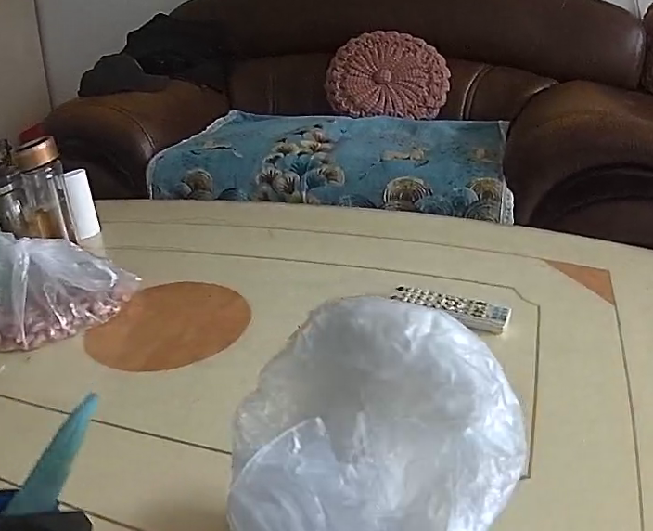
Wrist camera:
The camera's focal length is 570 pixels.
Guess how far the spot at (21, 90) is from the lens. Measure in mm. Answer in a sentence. In camera coordinates, the spot at (21, 90) has a depth of 2498 millimeters.
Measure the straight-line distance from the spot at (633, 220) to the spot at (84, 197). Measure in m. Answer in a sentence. The spot at (633, 220) and the spot at (84, 197) sit about 1.091 meters from each other.
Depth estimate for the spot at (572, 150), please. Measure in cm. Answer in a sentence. The distance between the lens and the spot at (572, 150) is 113.6 centimeters.
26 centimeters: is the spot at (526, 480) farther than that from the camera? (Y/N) Y
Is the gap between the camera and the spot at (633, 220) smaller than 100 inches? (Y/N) Y
